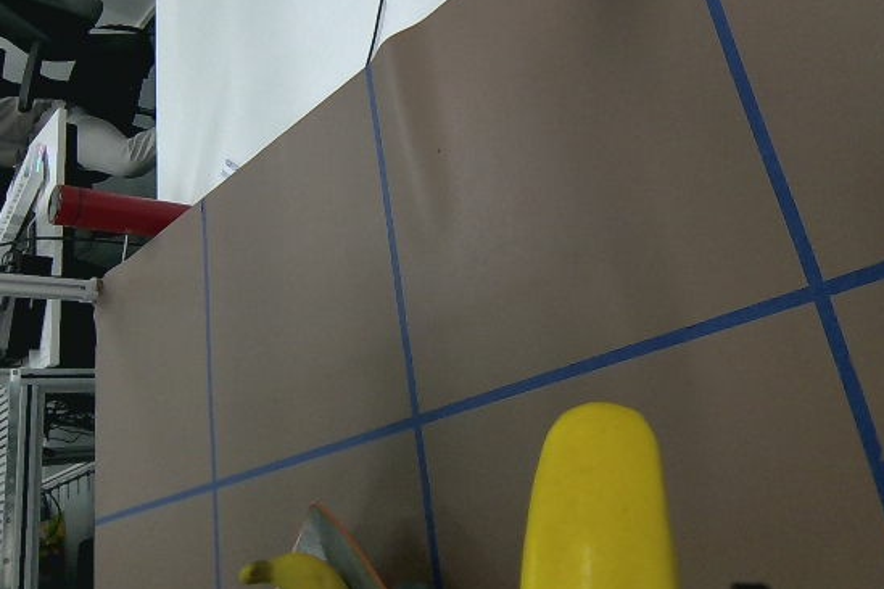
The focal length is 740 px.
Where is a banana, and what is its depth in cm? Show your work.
Location: (301, 575)
Endpoints: (239, 575), (338, 575)
Span in pixels = 338 - 239 = 99 px
Physical span ~ 8.5 cm
Distance from the camera = focal length * physical span / span in pixels = 740 * 8.5 / 99 = 63.5 cm
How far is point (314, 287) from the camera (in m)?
0.859
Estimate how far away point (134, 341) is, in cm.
118.0
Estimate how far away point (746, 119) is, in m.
0.526
